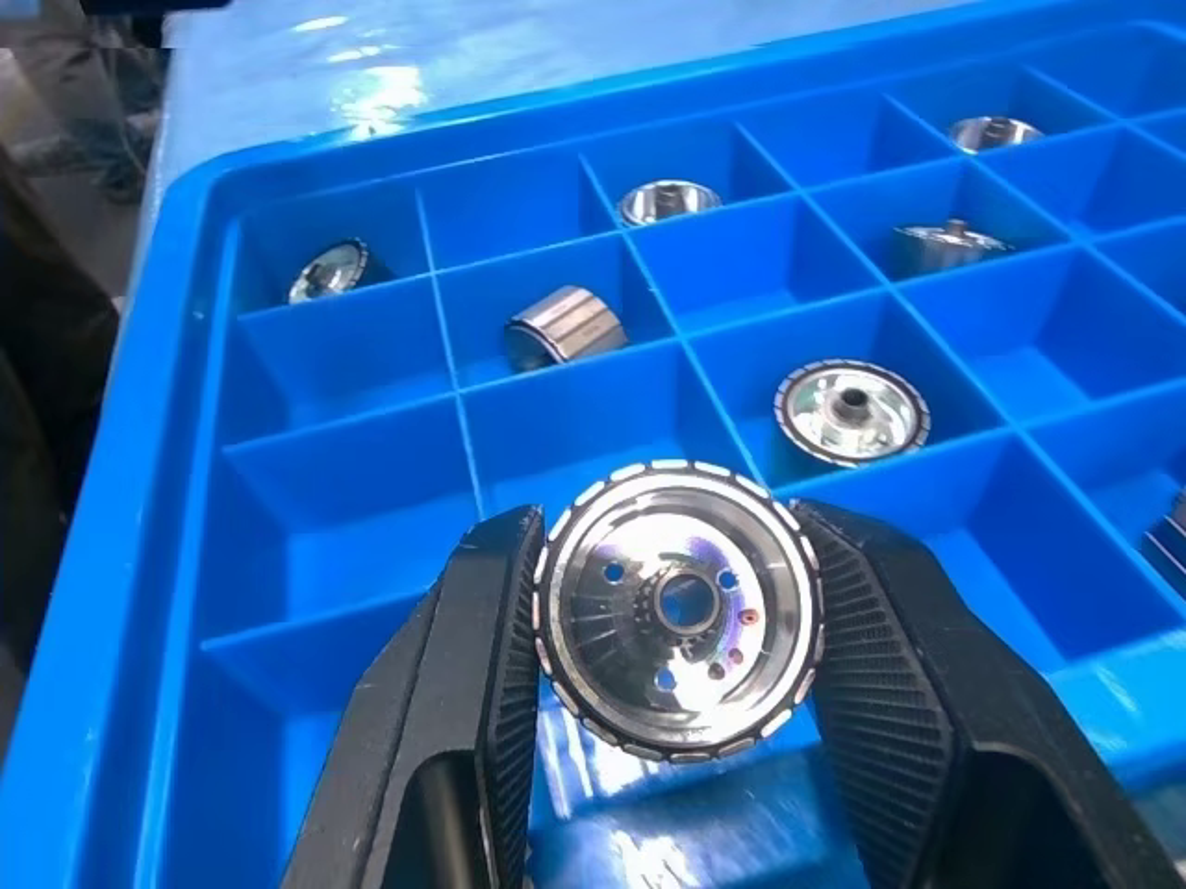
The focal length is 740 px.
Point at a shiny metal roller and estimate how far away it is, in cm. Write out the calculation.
Pixel: (677, 619)
Endpoints: (678, 460), (678, 762)
Size in pixels = 762 - 460 = 302 px
True size ≈ 3.7 cm
Depth = focal length × true size / size in pixels = 740 × 3.7 / 302 = 9.1 cm
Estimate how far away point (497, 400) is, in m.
0.170
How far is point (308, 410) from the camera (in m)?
0.207
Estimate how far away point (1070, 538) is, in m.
0.143
